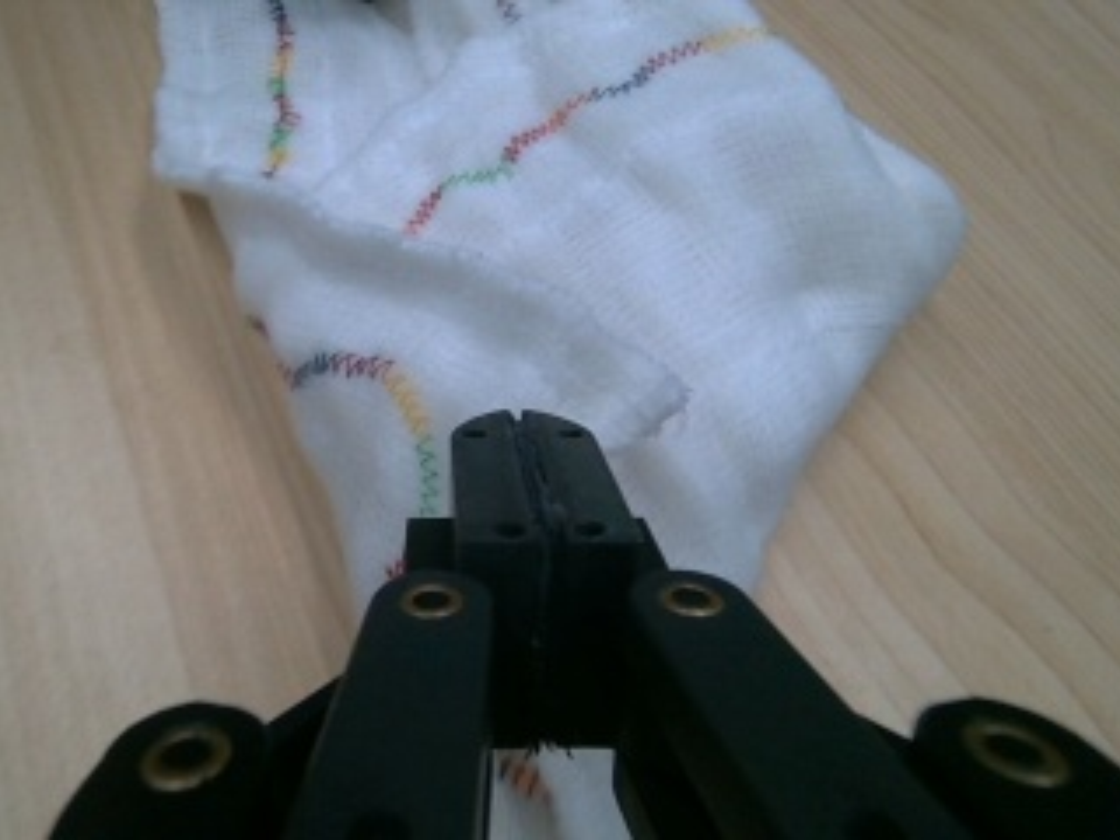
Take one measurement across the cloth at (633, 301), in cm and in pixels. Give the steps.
Real span ≈ 14.9 cm
Endpoints: (246, 301), (918, 301)
Apparent span = 918 - 246 = 672 px
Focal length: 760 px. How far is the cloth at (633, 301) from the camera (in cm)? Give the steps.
Depth = focal length * real span / apparent span = 760 * 14.9 / 672 = 16.9 cm
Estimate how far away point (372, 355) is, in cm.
15.3
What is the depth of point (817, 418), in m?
0.155
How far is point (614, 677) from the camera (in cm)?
7.9
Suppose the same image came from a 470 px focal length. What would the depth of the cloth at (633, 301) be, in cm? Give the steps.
Depth = focal length * real span / apparent span = 470 * 14.9 / 672 = 10.4 cm
